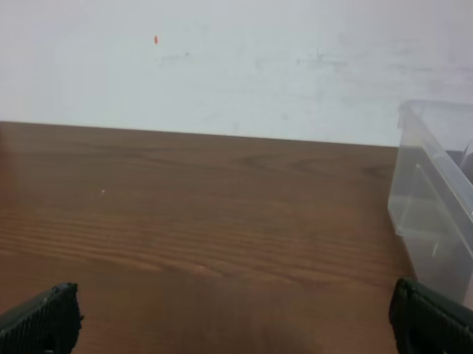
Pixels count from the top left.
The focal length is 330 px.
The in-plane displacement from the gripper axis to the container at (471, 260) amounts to 16 cm right and 7 cm down.
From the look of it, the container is 21 cm from the camera.
